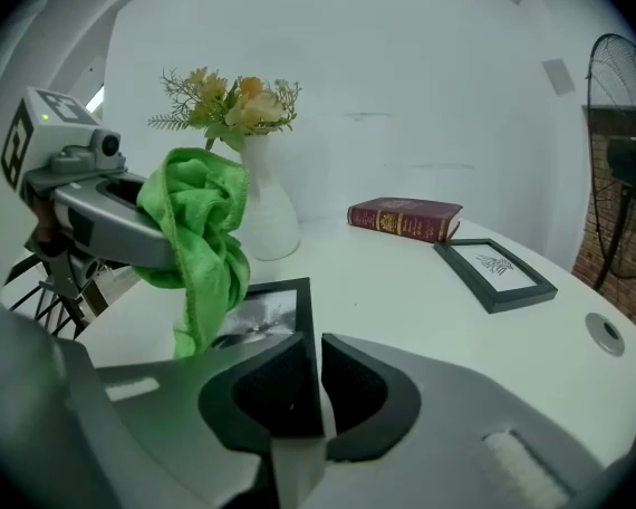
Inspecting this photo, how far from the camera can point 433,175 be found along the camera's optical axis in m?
0.436

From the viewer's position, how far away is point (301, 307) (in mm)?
160

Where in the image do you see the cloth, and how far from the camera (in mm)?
(198, 234), 85 mm

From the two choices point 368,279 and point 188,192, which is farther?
point 368,279

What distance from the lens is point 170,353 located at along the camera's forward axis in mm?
120

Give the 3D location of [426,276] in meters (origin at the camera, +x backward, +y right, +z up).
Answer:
(-0.183, 0.131, -0.026)

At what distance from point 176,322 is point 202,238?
0.156 metres

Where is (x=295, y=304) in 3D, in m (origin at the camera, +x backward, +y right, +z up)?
(-0.166, -0.023, -0.050)

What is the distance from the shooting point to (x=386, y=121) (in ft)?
1.241

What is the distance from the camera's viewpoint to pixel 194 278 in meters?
0.076

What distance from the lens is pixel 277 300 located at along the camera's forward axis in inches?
6.83

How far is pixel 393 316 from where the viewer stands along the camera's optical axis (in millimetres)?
141

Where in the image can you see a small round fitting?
[605, 333]

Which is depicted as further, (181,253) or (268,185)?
(268,185)

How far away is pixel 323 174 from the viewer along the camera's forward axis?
0.433 metres

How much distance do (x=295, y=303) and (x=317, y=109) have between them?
47.6 centimetres

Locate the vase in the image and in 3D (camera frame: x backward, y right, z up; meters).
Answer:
(269, 213), at (-0.248, -0.074, 0.062)

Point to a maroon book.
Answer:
(403,218)

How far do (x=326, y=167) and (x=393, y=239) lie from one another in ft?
0.889

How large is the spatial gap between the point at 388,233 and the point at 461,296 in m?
0.196
